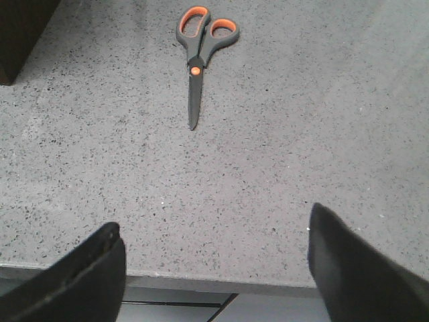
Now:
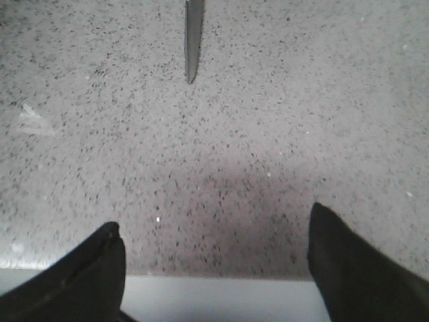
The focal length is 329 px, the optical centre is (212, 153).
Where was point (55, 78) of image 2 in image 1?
[88, 124]
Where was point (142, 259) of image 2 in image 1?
[150, 262]
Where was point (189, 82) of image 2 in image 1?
[191, 129]
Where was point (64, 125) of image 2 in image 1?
[91, 156]
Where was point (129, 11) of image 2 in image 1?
[146, 83]
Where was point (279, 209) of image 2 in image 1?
[269, 224]
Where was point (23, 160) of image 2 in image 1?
[57, 181]
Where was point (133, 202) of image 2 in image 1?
[144, 215]
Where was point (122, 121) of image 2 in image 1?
[138, 155]
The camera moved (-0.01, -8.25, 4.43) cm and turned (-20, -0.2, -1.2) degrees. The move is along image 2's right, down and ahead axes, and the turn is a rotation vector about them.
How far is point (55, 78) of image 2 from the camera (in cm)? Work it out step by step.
In image 1: (88, 124)
Lens distortion: small
Corrected for the turn = (88, 124) rotated by (20, 0.2, 1.2) degrees = (79, -4)
Parallax in y = -4 - 78 = -82 px
Pixels from centre = -4 - 153 = -157 px
Depth = (focal length · move down - pixels from centre · move ahead) / parallax = (329 · (-8.25) - (-157) · 4.43) / (-82) = (-2714.25 - (-695.51)) / (-82) = -2018.74 / (-82) = 24.6 cm
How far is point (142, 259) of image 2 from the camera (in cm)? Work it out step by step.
In image 1: (150, 262)
Lens distortion: small
Corrected for the turn = (150, 262) rotated by (20, 0.2, 1.2) degrees = (153, 142)
Parallax in y = 142 - 259 = -117 px
Pixels from centre = 142 - 153 = -11 px
Depth = (focal length · move down - pixels from centre · move ahead) / parallax = (329 · (-8.25) - (-11) · 4.43) / (-117) = (-2714.25 - (-48.73)) / (-117) = -2665.52 / (-117) = 22.8 cm
